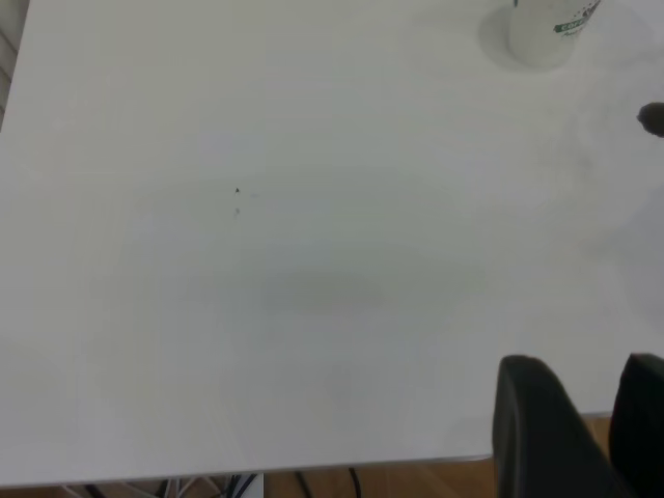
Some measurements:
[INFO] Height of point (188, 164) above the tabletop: 0.0 inches.
